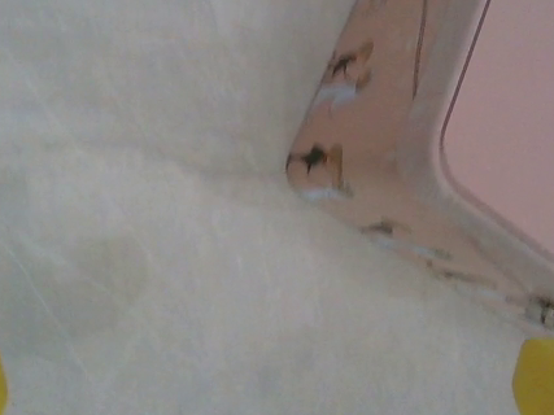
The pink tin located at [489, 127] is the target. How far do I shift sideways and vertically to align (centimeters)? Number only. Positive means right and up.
(7.4, 1.6)
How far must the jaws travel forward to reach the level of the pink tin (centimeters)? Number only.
8.2
